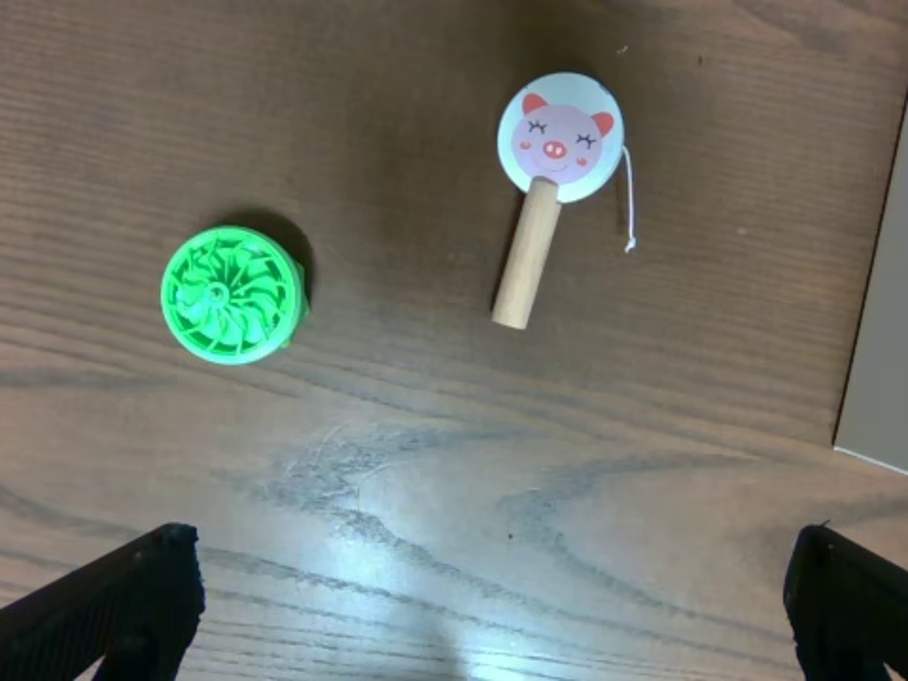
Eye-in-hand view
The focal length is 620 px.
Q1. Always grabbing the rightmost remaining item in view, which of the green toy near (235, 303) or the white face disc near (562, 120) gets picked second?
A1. The green toy.

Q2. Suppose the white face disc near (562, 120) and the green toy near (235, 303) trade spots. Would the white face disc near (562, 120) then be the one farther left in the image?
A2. Yes.

